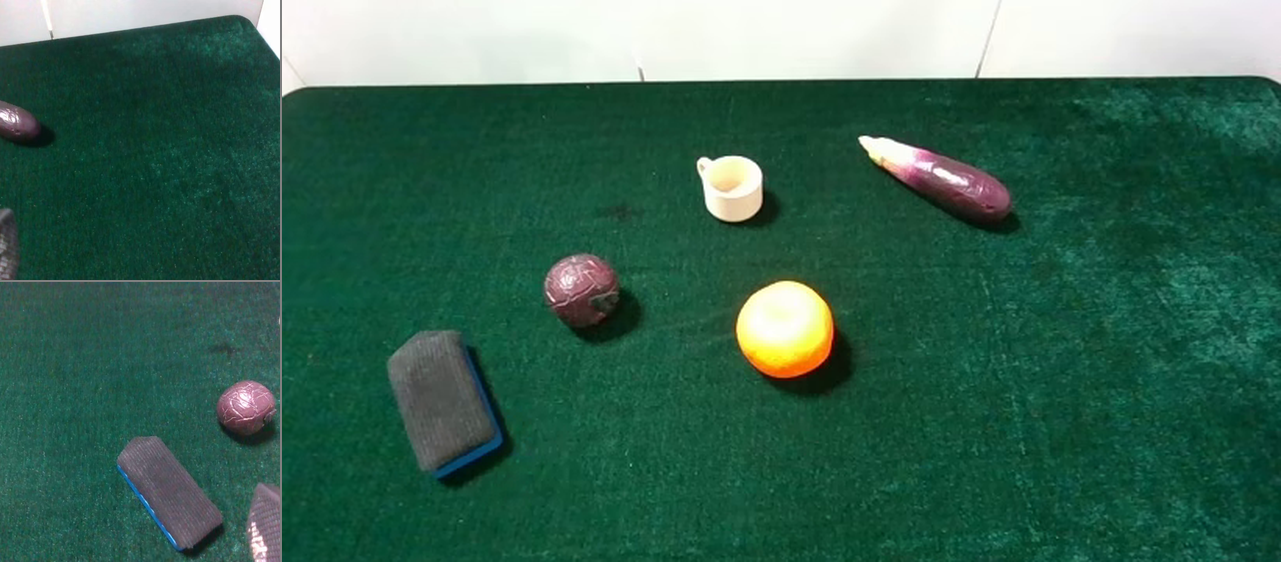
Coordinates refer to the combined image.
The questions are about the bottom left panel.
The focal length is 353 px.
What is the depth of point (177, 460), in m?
0.367
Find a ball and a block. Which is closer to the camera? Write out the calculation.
Ball: at (246, 407), depth ≈ 37.7 cm
Block: at (168, 492), depth ≈ 34.2 cm
Compare the depths: 34.2 < 37.7
Closer: block
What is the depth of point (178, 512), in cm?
33.3
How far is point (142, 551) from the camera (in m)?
0.080
